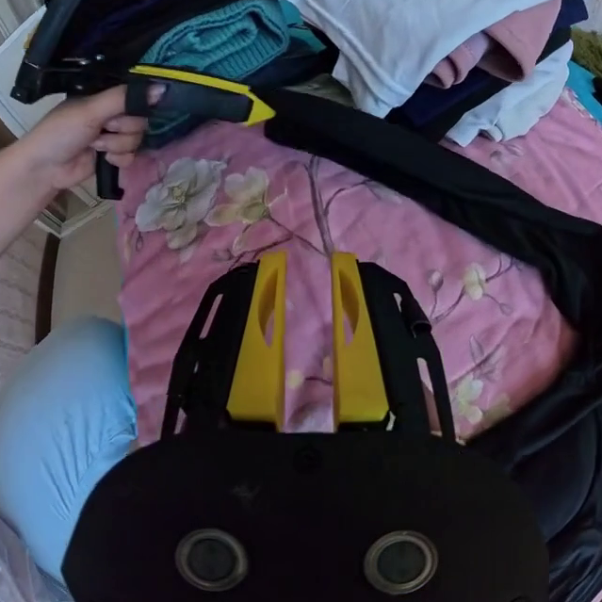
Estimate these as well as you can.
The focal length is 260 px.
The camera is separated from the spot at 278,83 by 28 centimeters.
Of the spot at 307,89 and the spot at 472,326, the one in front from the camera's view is the spot at 472,326.
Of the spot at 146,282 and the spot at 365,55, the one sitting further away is the spot at 146,282.
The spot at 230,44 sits 20 centimeters from the camera.
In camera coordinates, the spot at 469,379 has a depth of 18 centimeters.
